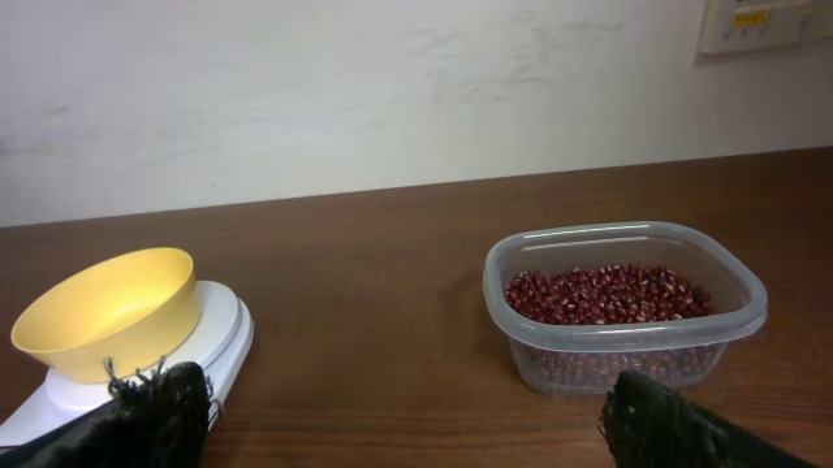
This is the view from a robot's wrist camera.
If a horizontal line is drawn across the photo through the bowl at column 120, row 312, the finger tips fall below it.
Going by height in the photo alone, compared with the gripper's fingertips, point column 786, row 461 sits lower.
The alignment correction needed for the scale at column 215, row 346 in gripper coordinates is 0.151 m left and 0.139 m down.
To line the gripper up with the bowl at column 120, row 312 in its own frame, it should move 0.249 m left and 0.137 m down.
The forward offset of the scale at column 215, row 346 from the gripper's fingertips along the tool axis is 0.181 m.
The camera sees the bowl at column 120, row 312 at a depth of 0.354 m.
